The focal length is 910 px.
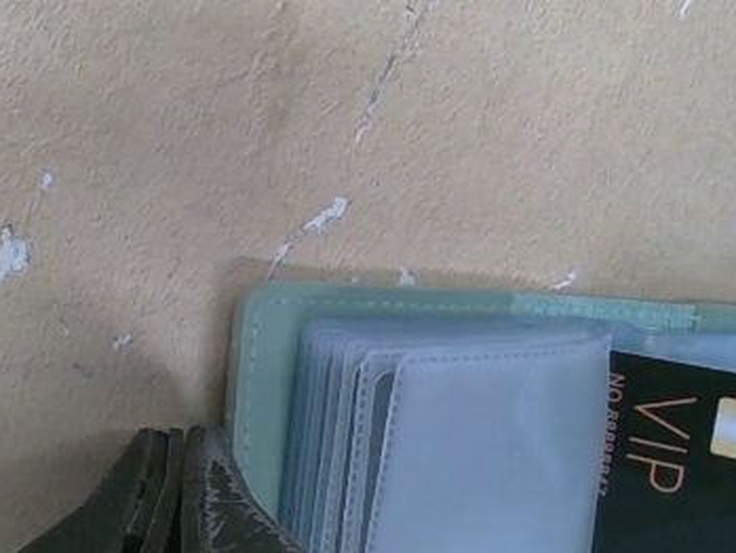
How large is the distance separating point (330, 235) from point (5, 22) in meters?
0.064

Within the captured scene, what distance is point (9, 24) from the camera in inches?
4.96

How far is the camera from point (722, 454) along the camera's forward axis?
0.172 meters

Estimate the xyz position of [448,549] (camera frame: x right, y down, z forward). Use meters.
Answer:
(0.013, 0.047, 0.160)

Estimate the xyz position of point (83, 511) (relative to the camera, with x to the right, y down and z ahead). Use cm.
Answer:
(-3.2, 2.7, 9.8)

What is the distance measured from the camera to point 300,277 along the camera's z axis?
0.516ft

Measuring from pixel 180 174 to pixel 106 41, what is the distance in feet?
0.077

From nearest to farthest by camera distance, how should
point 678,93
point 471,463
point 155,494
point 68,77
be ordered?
point 155,494, point 68,77, point 471,463, point 678,93

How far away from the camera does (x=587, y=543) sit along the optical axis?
0.179 meters

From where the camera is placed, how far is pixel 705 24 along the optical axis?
0.194m

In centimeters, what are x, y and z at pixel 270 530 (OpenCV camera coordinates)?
(-1.1, 2.7, 9.6)

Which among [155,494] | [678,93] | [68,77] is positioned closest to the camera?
[155,494]

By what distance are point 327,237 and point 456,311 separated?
0.031 m

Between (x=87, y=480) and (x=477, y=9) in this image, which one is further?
(x=477, y=9)

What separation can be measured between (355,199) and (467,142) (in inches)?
0.98

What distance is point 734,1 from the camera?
19.7 cm

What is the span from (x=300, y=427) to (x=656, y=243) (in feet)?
0.292

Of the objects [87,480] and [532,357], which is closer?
[87,480]

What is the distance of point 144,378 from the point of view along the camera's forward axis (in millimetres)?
146

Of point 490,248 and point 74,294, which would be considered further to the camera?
point 490,248

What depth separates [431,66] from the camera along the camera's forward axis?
163mm

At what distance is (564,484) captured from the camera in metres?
0.173
